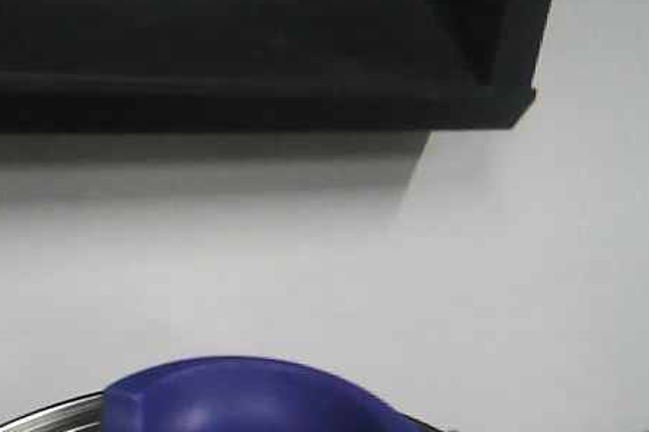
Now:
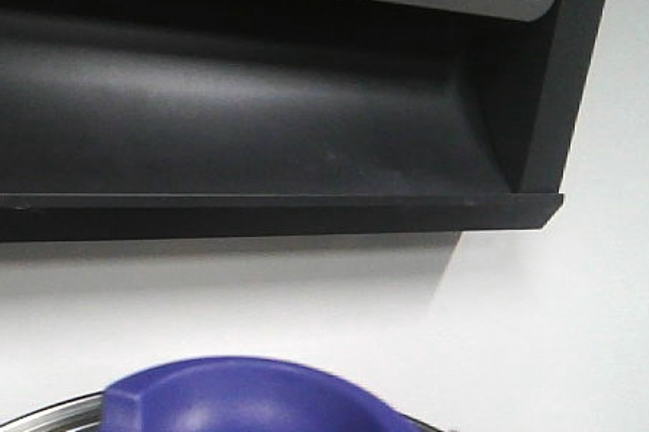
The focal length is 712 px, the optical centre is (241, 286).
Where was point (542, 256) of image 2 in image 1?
[513, 165]
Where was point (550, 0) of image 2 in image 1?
out of view
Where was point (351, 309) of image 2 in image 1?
[308, 220]
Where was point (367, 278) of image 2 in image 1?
[325, 187]
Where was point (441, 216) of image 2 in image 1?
[408, 111]
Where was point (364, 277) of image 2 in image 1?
[322, 185]
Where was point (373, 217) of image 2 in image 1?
[327, 107]
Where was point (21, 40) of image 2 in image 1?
out of view
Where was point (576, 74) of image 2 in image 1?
out of view
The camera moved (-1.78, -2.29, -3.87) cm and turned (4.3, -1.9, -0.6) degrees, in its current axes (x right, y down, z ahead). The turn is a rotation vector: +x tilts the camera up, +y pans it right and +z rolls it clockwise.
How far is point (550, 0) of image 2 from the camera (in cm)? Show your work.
Same point in image 1: out of view, so can't triangulate
Depth ≈ 39.3 cm
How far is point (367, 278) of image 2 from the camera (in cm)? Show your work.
Same point in image 1: (325, 187)
Lens distortion: small
With the camera's turn undone = (325, 187) rotated by (-4.3, 1.9, 0.6) degrees = (349, 242)
Parallax in y = 242 - 278 = -36 px
Pixels from centre = 242 - 286 = -44 px
Depth = (focal length × move down - pixels from centre × move ahead) / parallax = (712 × (-2.29) - (-44) × (-3.87)) / (-36) = (-1630.48 - 170.28) / (-36) = -1800.76 / (-36) = 50.0 cm
